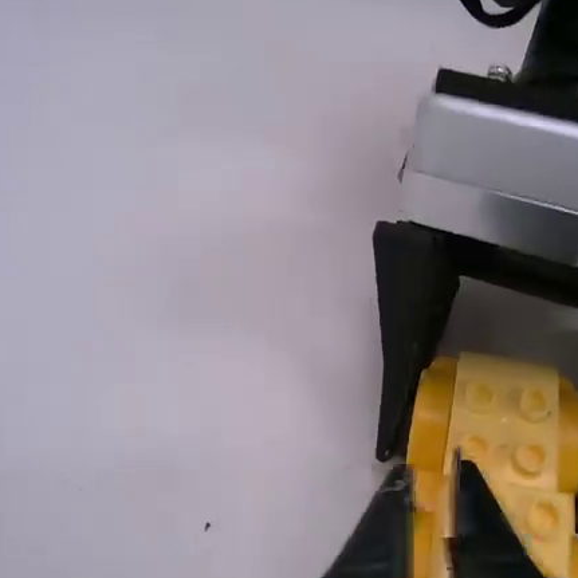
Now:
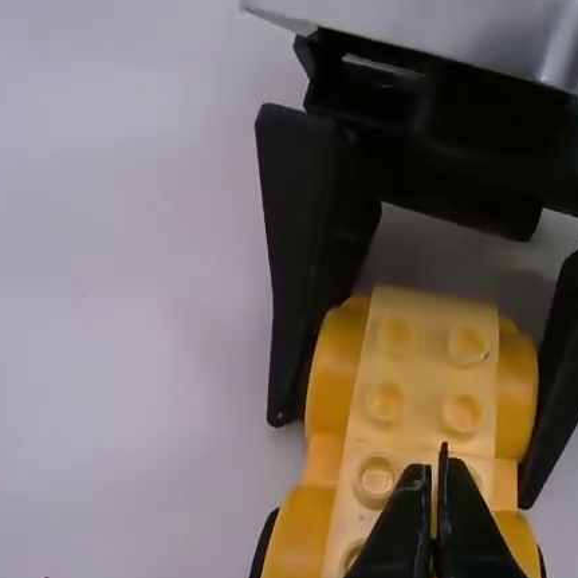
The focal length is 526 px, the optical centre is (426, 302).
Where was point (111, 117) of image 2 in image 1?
[251, 194]
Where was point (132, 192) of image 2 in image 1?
[267, 254]
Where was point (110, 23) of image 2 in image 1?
[248, 118]
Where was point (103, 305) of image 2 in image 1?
[250, 341]
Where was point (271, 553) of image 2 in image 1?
hidden
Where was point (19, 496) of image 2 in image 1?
[200, 476]
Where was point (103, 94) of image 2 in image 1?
[245, 176]
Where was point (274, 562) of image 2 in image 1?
hidden
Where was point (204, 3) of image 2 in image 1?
[317, 97]
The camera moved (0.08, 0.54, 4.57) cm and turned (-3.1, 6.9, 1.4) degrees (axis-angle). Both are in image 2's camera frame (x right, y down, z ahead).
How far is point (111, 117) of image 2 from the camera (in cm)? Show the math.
In image 1: (251, 194)
Lens distortion: small
Without the rotation = (251, 194) rotated by (3.1, -6.9, -1.4) degrees = (171, 163)
Parallax in x = 171 - 111 = 60 px
Pixels from centre = 171 - 426 = -255 px
Depth = (focal length · move right - pixels from centre · move ahead) / parallax = (526 · 0.08 - (-255) · 4.57) / 60 = (42.08 - (-1165.35)) / 60 = 1207.43 / 60 = 20.1 cm
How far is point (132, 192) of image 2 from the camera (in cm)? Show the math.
In image 1: (267, 254)
Lens distortion: small
Without the rotation = (267, 254) rotated by (3.1, -6.9, -1.4) degrees = (192, 227)
Parallax in x = 192 - 132 = 60 px
Pixels from centre = 192 - 426 = -234 px
Depth = (focal length · move right - pixels from centre · move ahead) / parallax = (526 · 0.08 - (-234) · 4.57) / 60 = (42.08 - (-1069.38)) / 60 = 1111.46 / 60 = 18.5 cm
